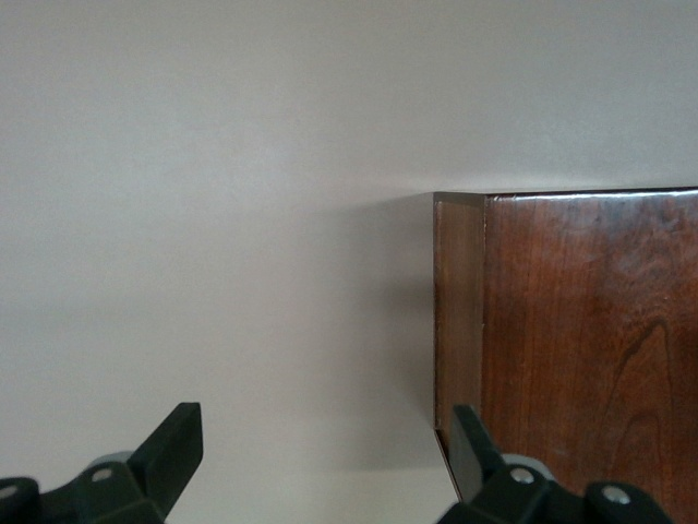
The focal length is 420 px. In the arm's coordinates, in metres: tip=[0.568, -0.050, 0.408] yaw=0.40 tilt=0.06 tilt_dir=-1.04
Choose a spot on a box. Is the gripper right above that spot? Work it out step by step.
Box: at (589, 329)
Spot straight below the gripper: (342, 267)
Gap right in the image ≈ 0.223 m
Gap up in the image ≈ -0.029 m
Image right, in the arm's axes = (cos(yaw), sin(yaw)) = (cos(0.40), sin(0.40)) = (0.921, 0.389)
Image up, in the arm's axes = (-sin(yaw), cos(yaw)) = (-0.389, 0.921)
Move = gap right * image right + gap up * image up = 0.223 * (0.921, 0.389) + (-0.029) * (-0.389, 0.921) = (0.217, 0.060) m
Goal = tip + move = (0.568, -0.050) + (0.217, 0.060) = (0.785, 0.010) m
Distance to move = sqrt(0.217^2 + 0.060^2) = 0.225 m
Lined up (within 0.02 m)? 0.225 >= 0.02, so no
